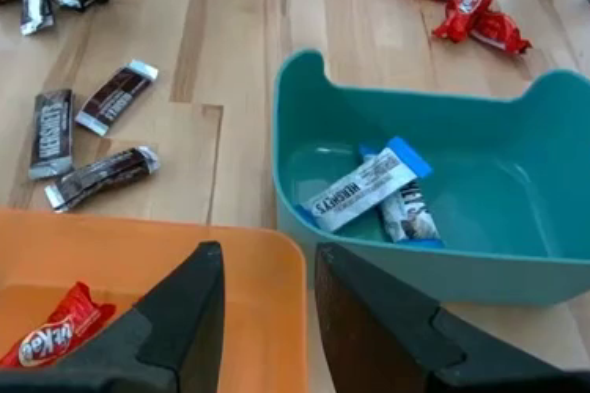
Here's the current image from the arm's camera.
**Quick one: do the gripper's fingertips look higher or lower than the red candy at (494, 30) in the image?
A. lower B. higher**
A.

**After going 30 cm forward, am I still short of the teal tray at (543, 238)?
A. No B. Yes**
A.

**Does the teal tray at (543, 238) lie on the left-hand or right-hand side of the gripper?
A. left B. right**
B.

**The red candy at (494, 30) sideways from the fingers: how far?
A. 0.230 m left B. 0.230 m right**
B.

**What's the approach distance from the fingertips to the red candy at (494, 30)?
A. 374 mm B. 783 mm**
A.

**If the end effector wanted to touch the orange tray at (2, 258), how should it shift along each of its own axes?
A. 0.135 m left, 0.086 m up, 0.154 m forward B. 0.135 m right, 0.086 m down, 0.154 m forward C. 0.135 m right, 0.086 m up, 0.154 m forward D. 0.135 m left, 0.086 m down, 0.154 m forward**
D.

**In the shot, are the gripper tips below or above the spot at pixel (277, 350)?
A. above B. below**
A.

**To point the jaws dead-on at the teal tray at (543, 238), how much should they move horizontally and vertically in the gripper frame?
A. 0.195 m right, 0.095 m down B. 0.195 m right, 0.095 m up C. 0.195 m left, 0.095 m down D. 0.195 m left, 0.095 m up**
A.

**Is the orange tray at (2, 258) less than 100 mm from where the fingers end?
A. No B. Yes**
A.

